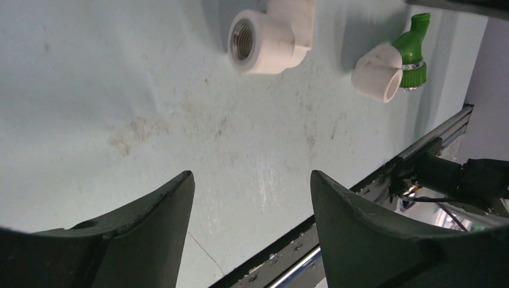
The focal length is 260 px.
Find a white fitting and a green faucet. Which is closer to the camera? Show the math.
White fitting: at (271, 35), depth ≈ 15.2 cm
Green faucet: at (407, 44), depth ≈ 29.1 cm
Compare the depths: 15.2 < 29.1
Closer to the camera: white fitting
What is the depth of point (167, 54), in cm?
15.4
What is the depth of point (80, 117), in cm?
13.7
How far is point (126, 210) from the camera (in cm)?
8.8
